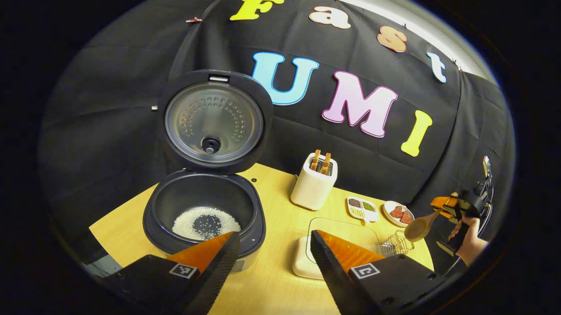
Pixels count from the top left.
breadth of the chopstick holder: 121 millimetres
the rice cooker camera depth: 345 millimetres
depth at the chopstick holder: 510 millimetres
